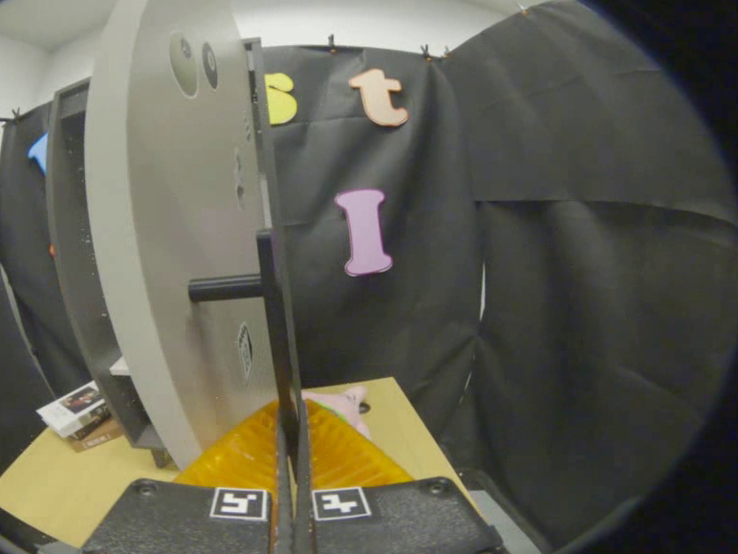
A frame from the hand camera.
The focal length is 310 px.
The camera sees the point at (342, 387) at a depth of 95.8 cm.
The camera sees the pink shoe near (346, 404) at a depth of 72.7 cm.
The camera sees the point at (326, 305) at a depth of 105.5 cm.
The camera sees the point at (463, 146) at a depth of 102.0 cm.
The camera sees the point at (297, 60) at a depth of 88.0 cm.
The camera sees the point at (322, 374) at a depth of 110.6 cm.
